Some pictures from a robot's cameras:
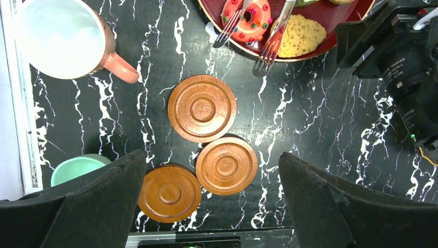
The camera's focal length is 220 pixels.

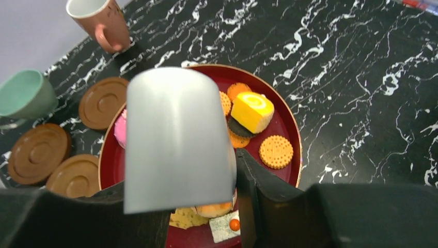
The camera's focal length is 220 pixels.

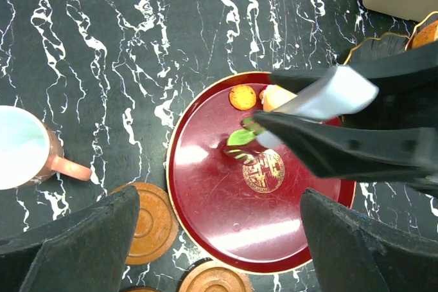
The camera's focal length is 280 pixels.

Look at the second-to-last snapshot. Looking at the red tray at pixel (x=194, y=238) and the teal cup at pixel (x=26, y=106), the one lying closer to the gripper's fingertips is the red tray.
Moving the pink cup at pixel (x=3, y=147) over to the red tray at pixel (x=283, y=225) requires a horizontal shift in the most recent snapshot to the right.
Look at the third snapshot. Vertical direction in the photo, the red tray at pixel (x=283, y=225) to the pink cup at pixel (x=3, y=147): up.
